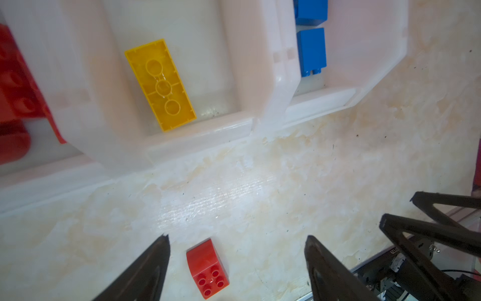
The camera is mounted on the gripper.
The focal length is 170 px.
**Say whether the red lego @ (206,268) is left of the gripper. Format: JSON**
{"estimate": true}

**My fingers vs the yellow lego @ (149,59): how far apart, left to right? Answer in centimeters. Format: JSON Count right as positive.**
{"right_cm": -6.9}

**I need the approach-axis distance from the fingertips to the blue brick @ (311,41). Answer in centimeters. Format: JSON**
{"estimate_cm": 14.8}

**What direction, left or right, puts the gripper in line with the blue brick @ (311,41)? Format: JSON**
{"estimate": "right"}

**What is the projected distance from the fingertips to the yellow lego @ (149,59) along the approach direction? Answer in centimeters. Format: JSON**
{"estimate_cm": 9.0}

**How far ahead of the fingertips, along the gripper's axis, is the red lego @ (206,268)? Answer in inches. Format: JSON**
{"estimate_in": 2.0}

